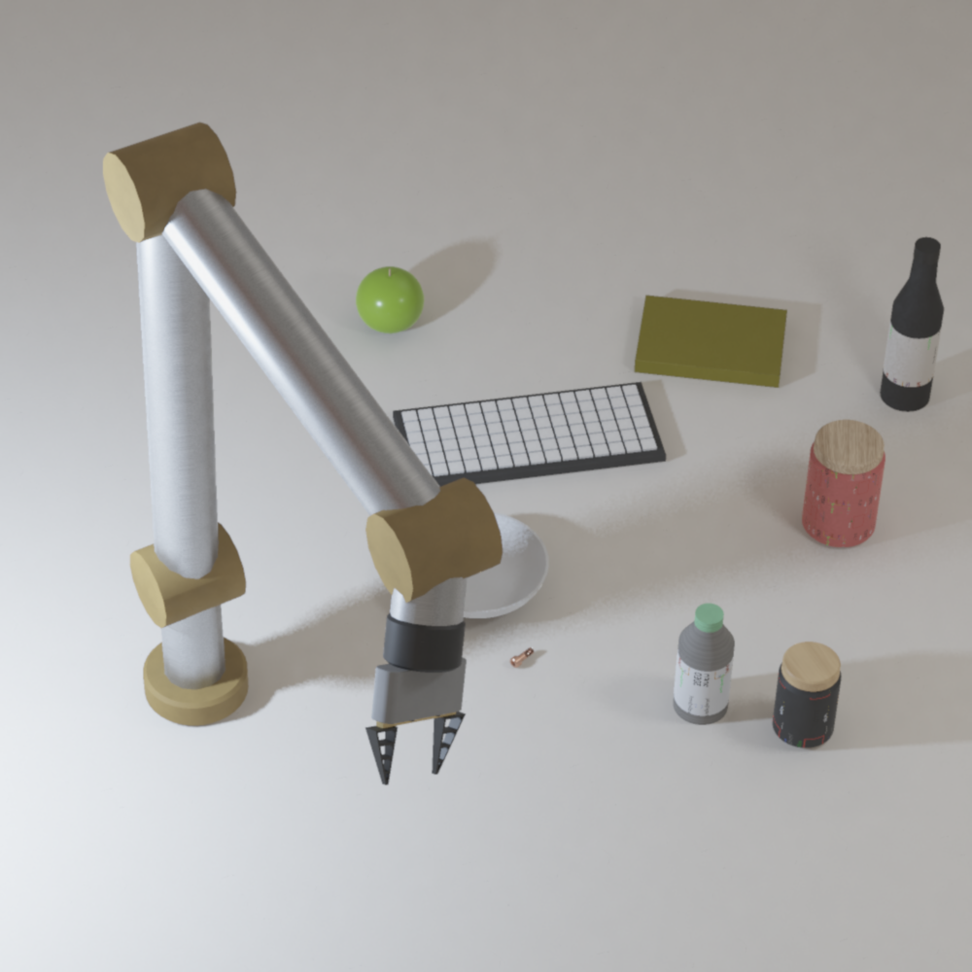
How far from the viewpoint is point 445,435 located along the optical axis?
347.0 cm

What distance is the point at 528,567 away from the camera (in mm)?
3321

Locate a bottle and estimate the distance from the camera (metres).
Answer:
(914, 333), 3.454 metres

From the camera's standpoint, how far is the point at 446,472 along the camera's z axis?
134.84 inches

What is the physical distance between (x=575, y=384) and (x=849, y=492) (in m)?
0.41

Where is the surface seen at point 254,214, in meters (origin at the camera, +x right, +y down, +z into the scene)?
(-0.295, -0.346, 3.787)

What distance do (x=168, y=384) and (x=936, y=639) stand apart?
0.95 meters

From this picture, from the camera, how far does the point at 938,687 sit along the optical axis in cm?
321.9

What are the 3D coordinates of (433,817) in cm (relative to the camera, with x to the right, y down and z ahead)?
(-5.5, 34.3, 307.6)

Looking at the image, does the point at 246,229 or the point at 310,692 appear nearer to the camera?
the point at 246,229

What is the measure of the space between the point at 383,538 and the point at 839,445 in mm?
837

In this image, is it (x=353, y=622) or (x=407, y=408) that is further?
(x=407, y=408)

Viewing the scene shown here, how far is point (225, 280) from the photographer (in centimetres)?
265.2

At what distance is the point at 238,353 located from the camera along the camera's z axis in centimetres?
359.4

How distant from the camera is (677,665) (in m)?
3.14

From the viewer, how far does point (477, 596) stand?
3301 mm

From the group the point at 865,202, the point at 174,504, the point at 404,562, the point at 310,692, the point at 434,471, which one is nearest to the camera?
the point at 404,562

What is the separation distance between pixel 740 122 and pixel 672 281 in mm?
345
